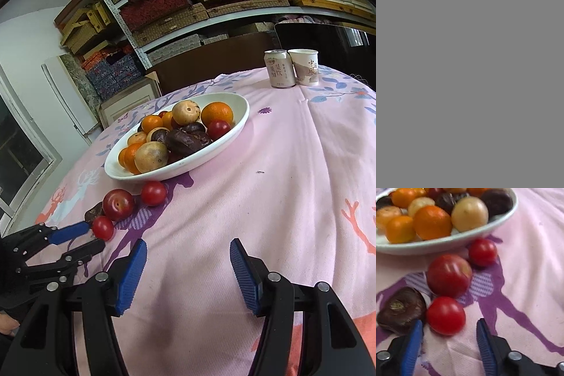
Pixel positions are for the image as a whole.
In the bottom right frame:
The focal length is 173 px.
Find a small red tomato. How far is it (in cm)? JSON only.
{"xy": [446, 315], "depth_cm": 12.5}
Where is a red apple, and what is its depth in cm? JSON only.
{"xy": [450, 275], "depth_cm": 13.8}
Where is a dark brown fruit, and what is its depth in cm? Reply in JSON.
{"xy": [401, 310], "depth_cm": 13.6}
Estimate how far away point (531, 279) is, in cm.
16.2
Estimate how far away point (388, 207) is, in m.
0.225
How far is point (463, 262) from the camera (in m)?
0.147
